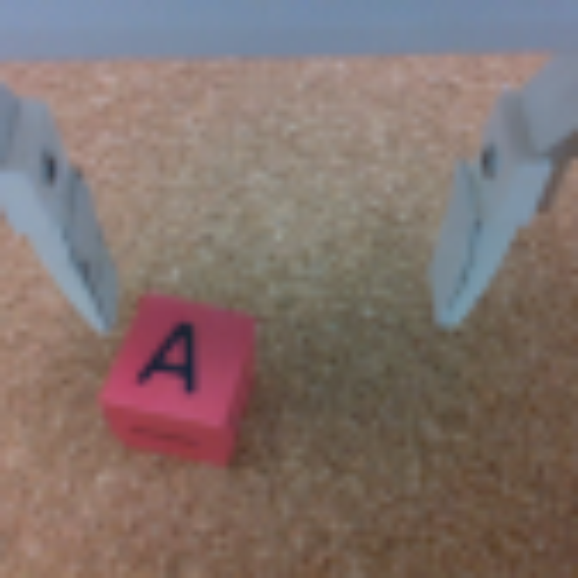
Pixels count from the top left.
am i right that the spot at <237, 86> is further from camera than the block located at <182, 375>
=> yes
